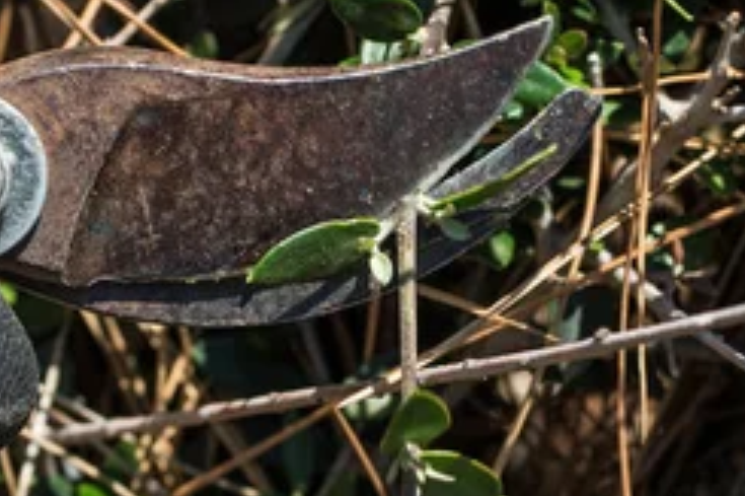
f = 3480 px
Prompt: Depth estimate for the shear blade @ <339, 293>, please. Answer in m. No need to be exact.
Response: 0.41 m

Prompt: Which is farther out, point <722, 433> or point <278, 205>?
Response: point <722, 433>

Prompt: The rusty blade @ <214, 150> is how far from the camera (m)? No need to be exact.
Response: 0.41 m

Prompt: Depth estimate for the thin twig @ <488, 366>, please. Answer in m. No need to be exact.
Response: 0.44 m

Prompt: what depth is point <238, 494> at
Answer in m. No need to be exact.
Response: 0.52 m

Prompt: Where along the depth axis is point <50, 165>, counting from the camera (m)? No need to be exact.
Response: 0.40 m

Prompt: Work out how far the rusty blade @ <214, 150> is from the shear blade @ <339, 293>. Answer in m. No need to be exact.
Response: 0.02 m

